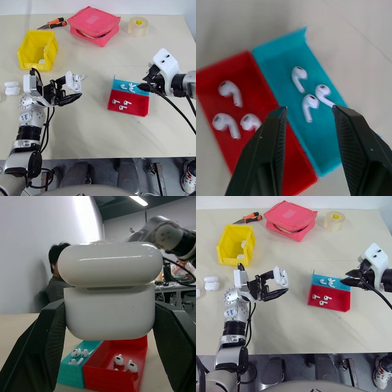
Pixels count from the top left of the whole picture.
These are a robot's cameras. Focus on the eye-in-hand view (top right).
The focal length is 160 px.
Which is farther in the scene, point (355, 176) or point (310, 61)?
point (310, 61)

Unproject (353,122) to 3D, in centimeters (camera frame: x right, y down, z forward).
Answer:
(2.6, 1.1, 7.0)

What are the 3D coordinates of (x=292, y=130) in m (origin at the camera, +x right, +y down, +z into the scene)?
(-0.002, 0.037, 0.182)

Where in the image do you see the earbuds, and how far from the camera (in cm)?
(310,104), 18.8 cm

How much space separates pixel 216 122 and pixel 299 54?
13.0 cm

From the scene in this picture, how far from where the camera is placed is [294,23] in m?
0.229

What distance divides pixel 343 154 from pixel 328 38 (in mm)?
189

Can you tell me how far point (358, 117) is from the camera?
0.238 feet

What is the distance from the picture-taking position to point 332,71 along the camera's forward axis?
211 millimetres

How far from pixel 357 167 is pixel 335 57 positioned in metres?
0.181

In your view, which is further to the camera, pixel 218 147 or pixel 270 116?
pixel 218 147

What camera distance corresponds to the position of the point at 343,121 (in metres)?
0.079

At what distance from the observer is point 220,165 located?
0.174 m

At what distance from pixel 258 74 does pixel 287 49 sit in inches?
2.13

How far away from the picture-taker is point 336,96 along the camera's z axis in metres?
0.200

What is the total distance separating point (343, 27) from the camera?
0.234 m

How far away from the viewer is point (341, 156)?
0.080m

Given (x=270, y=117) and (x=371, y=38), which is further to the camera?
(x=371, y=38)
